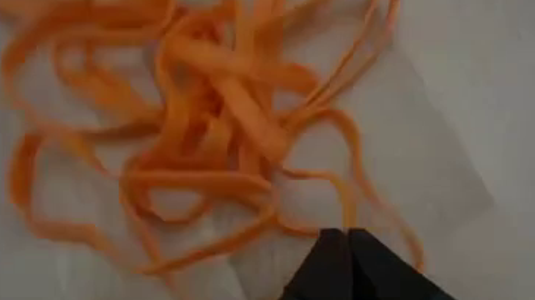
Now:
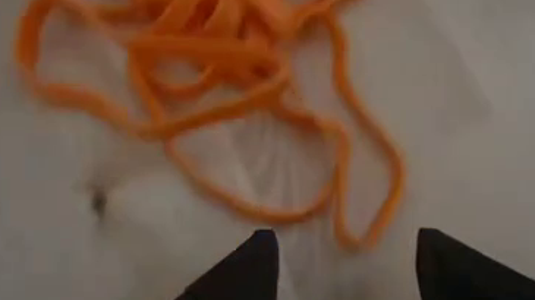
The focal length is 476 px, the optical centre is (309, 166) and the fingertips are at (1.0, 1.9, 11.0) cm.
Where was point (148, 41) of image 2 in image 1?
[142, 176]
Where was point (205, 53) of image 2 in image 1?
[199, 182]
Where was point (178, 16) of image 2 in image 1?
[169, 145]
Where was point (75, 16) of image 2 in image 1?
[67, 149]
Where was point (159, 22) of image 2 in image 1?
[152, 148]
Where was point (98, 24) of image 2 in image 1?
[91, 154]
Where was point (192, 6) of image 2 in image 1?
[183, 132]
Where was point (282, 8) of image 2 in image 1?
[270, 134]
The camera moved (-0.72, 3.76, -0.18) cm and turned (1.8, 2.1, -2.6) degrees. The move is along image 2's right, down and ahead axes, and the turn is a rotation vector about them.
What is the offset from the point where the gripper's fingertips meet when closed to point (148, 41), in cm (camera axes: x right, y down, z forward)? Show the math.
Match in image 1: (142, 176)
Lens distortion: small
Corrected for the turn = (142, 176) rotated by (-1.8, -2.1, 2.6) degrees = (121, 183)
Parallax in y = 183 − 41 = 142 px
Pixels from centre = 183 − 166 = 17 px
Depth = (focal length × move down − pixels from centre × move ahead) / parallax = (476 × 3.76 − 17 × (-0.18)) / 142 = (1789.76 − (-3.06)) / 142 = 1792.82 / 142 = 12.6 cm
Right of the camera = (x − centre x) × depth / focal length = (148 − 309) × 12.6 / 476 = -4.3 cm
Down from the camera = (y − centre y) × depth / focal length = (41 − 166) × 12.6 / 476 = -3.3 cm
From the fingertips = (right, down, depth) − fingertips = (-4.3, -3.3, 12.6) − (1.0, 1.9, 11.0) = (-5.3, -5.2, 1.6) cm
Between the fingers? no
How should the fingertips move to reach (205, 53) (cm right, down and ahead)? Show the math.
Match in image 1: (199, 182)
Lens distortion: small
Corrected for the turn = (199, 182) rotated by (-1.8, -2.1, 2.6) degrees = (179, 192)
Parallax in y = 192 − 53 = 139 px
Pixels from centre = 192 − 166 = 26 px
Depth = (focal length × move down − pixels from centre × move ahead) / parallax = (476 × 3.76 − 26 × (-0.18)) / 139 = (1789.76 − (-4.68)) / 139 = 1794.44 / 139 = 12.9 cm
Right of the camera = (x − centre x) × depth / focal length = (205 − 309) × 12.9 / 476 = -2.8 cm
Down from the camera = (y − centre y) × depth / focal length = (53 − 166) × 12.9 / 476 = -3.1 cm
From the fingertips = (right, down, depth) − fingertips = (-2.8, -3.1, 12.9) − (1.0, 1.9, 11.0) = (-3.8, -5.0, 1.9) cm
Between the fingers? no
